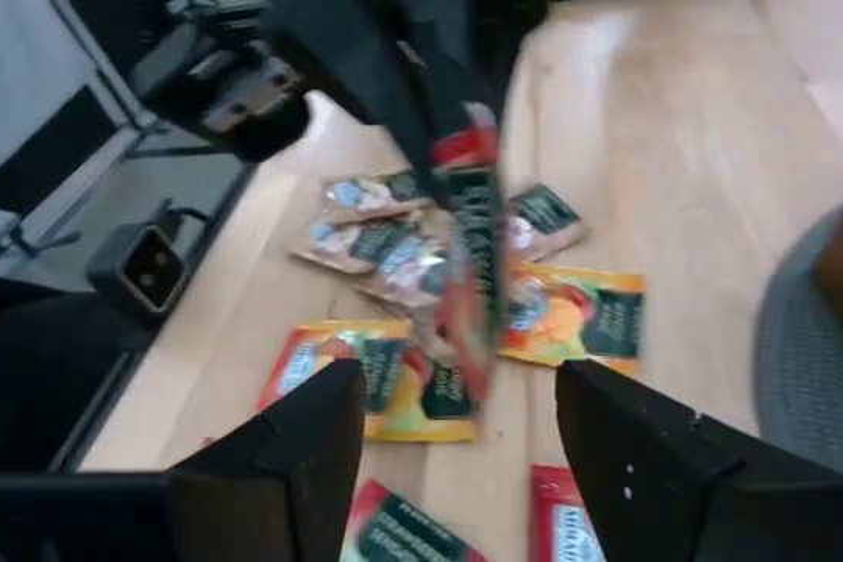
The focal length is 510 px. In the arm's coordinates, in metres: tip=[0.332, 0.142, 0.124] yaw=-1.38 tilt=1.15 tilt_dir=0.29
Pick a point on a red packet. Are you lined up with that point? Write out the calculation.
Red packet: pixel (562, 537)
Spot straight below the gripper: (513, 555)
Gap right in the picture ≈ 0.020 m
Gap up in the picture ≈ 0.004 m
Picture right, in the arm's axes = (cos(yaw), sin(yaw)) = (cos(-1.38), sin(-1.38)) = (0.190, -0.982)
Picture up, in the arm's axes = (-sin(yaw), cos(yaw)) = (0.982, 0.190)
Move = gap right × picture right + gap up × picture up = 0.020 × (0.190, -0.982) + 0.004 × (0.982, 0.190) = (0.008, -0.019) m
Target = tip + move = (0.332, 0.142) + (0.008, -0.019) = (0.340, 0.123) m
Length of the move = √(0.008² + (-0.019)²) = 0.021 m
Lined up (within 0.02 m)? 0.021 ≥ 0.02, so no
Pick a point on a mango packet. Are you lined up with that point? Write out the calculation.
Mango packet: pixel (576, 306)
Spot straight below the gripper: (513, 555)
Gap right in the picture ≈ 0.049 m
Gap up in the picture ≈ 0.117 m
Picture right, in the arm's axes = (cos(yaw), sin(yaw)) = (cos(-1.38), sin(-1.38)) = (0.190, -0.982)
Picture up, in the arm's axes = (-sin(yaw), cos(yaw)) = (0.982, 0.190)
Move = gap right × picture right + gap up × picture up = 0.049 × (0.190, -0.982) + 0.117 × (0.982, 0.190) = (0.124, -0.026) m
Target = tip + move = (0.332, 0.142) + (0.124, -0.026) = (0.456, 0.116) m
Length of the move = √(0.124² + (-0.026)²) = 0.127 m
Lined up (within 0.02 m)? 0.127 ≥ 0.02, so no
